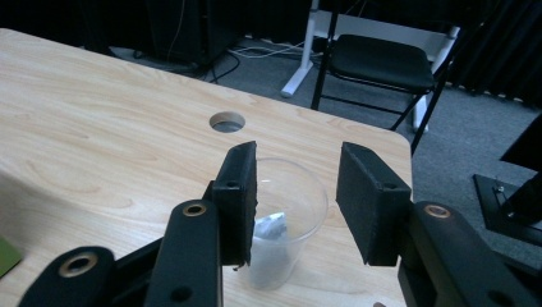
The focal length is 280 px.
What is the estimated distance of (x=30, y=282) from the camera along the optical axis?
215 mm

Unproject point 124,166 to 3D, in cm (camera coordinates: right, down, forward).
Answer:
(-16.4, 1.6, 31.2)

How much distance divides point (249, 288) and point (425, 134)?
1539 millimetres

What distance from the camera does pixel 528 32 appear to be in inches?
63.90

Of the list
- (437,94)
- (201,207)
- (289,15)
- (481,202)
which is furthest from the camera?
(289,15)

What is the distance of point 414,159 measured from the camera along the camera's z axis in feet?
4.373

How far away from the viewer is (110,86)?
1.426ft

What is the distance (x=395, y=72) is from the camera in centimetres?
94.7

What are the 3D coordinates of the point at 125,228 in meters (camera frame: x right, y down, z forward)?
(-0.134, 0.070, 0.256)

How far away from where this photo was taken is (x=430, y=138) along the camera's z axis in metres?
1.469

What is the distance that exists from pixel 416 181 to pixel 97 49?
165.6cm

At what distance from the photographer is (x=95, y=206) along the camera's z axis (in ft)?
0.886

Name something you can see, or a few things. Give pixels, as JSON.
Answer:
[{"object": "clear plastic cup", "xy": [281, 211]}]

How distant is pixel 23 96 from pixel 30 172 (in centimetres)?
17.1

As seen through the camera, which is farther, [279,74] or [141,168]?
[279,74]

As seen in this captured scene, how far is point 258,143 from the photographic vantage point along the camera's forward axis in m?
0.362

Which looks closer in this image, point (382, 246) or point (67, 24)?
point (382, 246)

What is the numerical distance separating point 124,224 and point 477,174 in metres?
1.485
